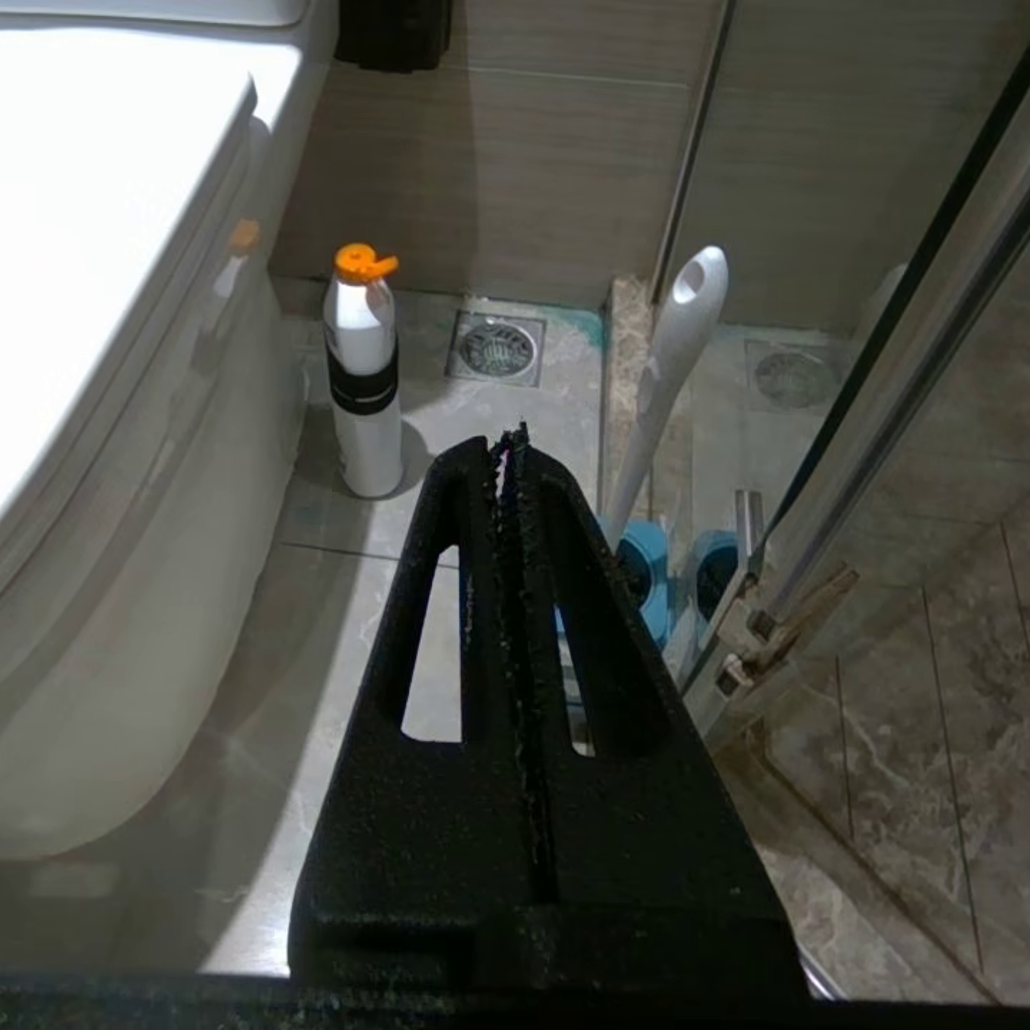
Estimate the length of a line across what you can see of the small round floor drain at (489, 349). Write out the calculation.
True size ≈ 7.9 cm
Edges: (458, 349), (532, 349)
Size in pixels = 532 − 458 = 74 px
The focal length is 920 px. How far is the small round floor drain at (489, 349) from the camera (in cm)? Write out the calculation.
Distance = focal length × true size ÷ size in pixels = 920 × 7.9 ÷ 74 = 98.2 cm
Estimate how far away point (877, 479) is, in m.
0.331
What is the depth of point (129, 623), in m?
0.594
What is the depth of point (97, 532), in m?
0.420
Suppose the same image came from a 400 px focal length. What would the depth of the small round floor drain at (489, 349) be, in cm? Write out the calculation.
Distance = focal length × true size ÷ size in pixels = 400 × 7.9 ÷ 74 = 42.7 cm
